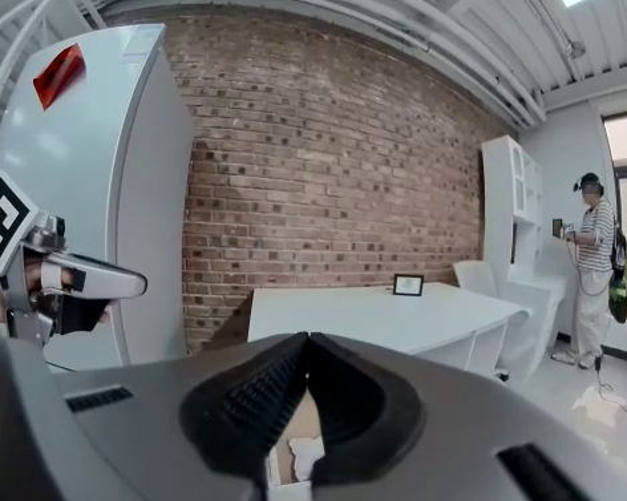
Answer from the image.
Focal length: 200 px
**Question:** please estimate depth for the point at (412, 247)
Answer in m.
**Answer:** Roughly 1.234m.

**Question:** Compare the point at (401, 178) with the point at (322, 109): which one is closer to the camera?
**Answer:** The point at (322, 109).

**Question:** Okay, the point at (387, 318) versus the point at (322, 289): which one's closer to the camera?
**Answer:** The point at (387, 318).

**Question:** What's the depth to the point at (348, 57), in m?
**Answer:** Roughly 0.974m.

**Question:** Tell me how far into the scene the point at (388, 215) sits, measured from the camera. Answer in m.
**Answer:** Roughly 1.154m.

